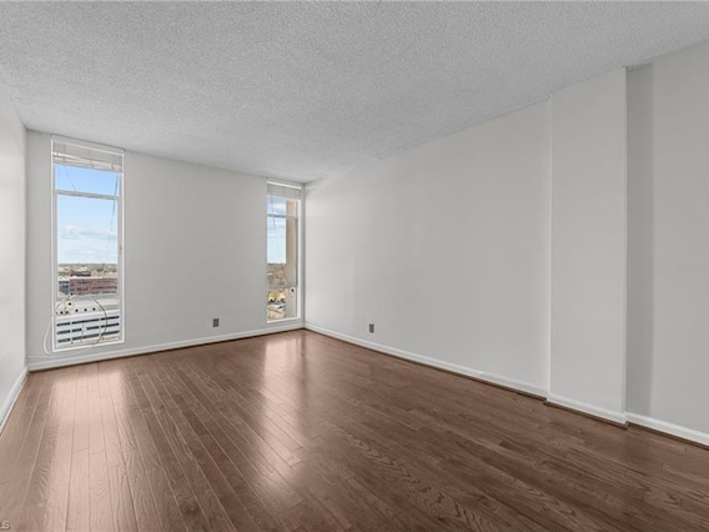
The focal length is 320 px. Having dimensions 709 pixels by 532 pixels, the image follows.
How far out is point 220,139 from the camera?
3960mm

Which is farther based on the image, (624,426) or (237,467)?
(624,426)

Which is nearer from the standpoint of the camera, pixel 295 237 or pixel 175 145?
pixel 175 145

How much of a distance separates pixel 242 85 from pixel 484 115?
93.4 inches

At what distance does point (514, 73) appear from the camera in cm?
259

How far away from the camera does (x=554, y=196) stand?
9.41 feet

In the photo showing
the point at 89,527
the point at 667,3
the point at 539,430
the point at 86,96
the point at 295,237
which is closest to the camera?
the point at 89,527

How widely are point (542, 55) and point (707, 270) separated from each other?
190 cm

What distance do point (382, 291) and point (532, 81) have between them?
9.67 ft

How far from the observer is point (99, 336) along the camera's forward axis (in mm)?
4229

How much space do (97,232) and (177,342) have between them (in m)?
1.82

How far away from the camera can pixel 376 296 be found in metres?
4.76

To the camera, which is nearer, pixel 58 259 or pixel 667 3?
pixel 667 3

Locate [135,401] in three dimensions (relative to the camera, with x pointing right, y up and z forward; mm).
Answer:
(-1978, -1226, 2926)

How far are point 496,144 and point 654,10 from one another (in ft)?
4.92

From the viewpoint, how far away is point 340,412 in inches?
107

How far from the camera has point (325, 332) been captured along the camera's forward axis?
5.65m

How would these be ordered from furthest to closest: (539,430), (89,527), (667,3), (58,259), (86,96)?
(58,259)
(86,96)
(539,430)
(667,3)
(89,527)

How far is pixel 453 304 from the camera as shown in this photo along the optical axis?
3.77 metres

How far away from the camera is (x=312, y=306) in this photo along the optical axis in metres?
6.03

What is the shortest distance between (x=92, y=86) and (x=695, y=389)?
523cm

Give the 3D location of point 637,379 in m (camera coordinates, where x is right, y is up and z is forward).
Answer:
(2.21, -0.89, 2.52)

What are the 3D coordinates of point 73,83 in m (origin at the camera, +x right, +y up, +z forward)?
(-2.34, 1.52, 2.70)
